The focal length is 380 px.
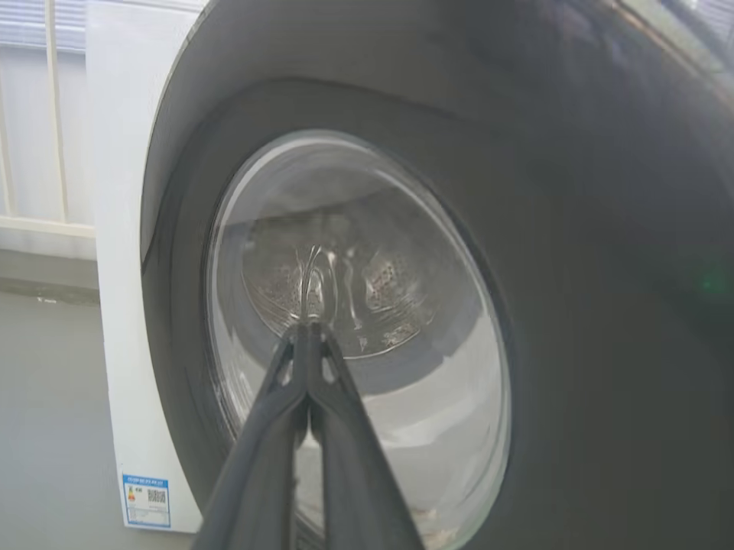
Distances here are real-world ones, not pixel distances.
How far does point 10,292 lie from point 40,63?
69.2cm

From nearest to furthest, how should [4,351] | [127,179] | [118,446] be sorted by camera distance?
[127,179] < [118,446] < [4,351]

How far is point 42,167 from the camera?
98.5 centimetres

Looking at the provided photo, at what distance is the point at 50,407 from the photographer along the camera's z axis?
0.699 meters

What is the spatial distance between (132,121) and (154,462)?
1.389 ft

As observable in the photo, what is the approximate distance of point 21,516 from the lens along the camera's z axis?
1.629 ft

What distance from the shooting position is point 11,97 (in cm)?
89.6

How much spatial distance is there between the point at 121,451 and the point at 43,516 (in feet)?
0.743

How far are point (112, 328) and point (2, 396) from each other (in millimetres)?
590

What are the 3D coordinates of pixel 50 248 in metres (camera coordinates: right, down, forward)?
(-1.087, -0.089, 1.156)

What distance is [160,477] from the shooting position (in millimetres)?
478

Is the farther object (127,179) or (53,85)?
(53,85)

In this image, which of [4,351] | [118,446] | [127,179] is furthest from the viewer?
[4,351]

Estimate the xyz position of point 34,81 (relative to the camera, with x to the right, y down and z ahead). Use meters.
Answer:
(-0.908, -0.535, 0.891)

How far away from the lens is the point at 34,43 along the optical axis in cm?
84.4

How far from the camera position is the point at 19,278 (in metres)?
1.031

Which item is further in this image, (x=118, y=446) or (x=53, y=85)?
(x=53, y=85)

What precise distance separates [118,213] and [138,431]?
0.280 meters

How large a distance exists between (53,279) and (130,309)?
0.987 meters

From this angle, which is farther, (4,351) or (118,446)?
(4,351)

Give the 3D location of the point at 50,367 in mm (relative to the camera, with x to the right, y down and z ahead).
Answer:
(-747, 223, 798)

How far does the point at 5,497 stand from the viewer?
515mm

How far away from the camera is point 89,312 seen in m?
1.025
